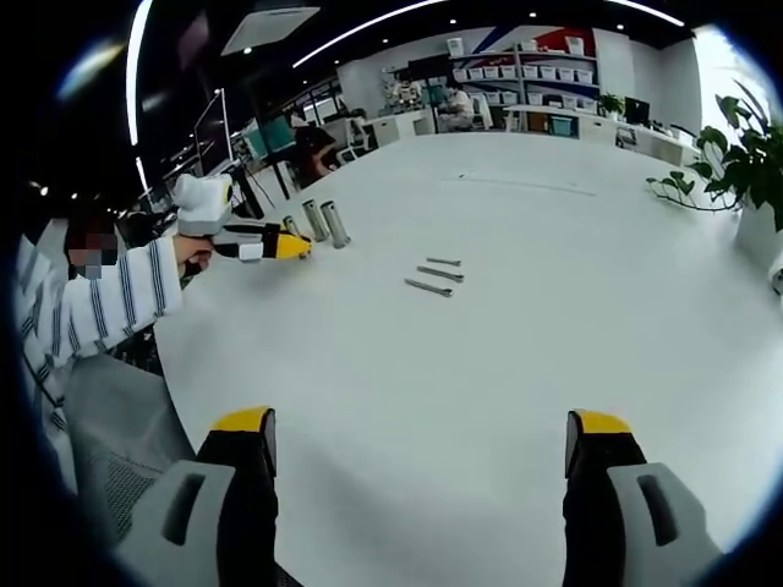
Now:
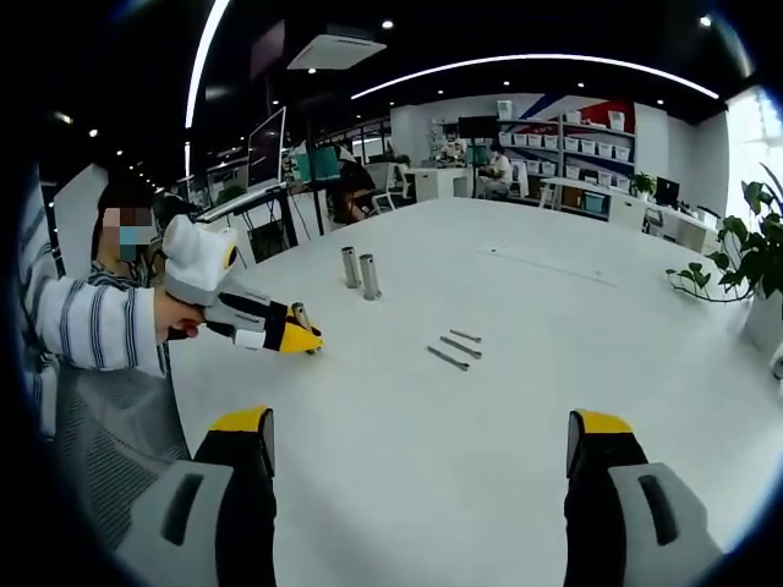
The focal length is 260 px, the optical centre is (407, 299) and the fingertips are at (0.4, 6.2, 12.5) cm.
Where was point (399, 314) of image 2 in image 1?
[371, 254]
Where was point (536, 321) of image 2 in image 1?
[516, 236]
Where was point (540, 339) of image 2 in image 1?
[523, 253]
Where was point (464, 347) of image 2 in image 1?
[444, 273]
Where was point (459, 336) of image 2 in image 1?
[437, 262]
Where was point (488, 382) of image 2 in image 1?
[472, 305]
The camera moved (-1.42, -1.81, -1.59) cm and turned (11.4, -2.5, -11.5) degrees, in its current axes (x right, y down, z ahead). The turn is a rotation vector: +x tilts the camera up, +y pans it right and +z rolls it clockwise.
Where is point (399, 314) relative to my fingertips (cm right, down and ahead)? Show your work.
Match in image 1: (371, 254)
Lens distortion: too large to triangulate
Depth by eye: about 33.3 cm
Right of the camera = (x - centre x) * depth / focal length = (399 - 407) * 33.3 / 260 = -1.0 cm
Down from the camera = (y - centre y) * depth / focal length = (314 - 299) * 33.3 / 260 = 1.9 cm
From the fingertips = (right, down, depth) - fingertips = (-1.0, 1.9, 33.3) - (0.4, 6.2, 12.5) = (-1.4, -4.3, 20.8) cm
Between the fingers? no
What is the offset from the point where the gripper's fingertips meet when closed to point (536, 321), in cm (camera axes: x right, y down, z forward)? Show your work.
Match in image 1: (516, 236)
Lens distortion: too large to triangulate
Depth by eye: about 29.4 cm
Right of the camera: about 16.1 cm
Down from the camera: about 2.7 cm
From the fingertips = (right, down, depth) - fingertips = (16.1, 2.7, 29.4) - (0.4, 6.2, 12.5) = (15.7, -3.5, 16.9) cm
Between the fingers? no
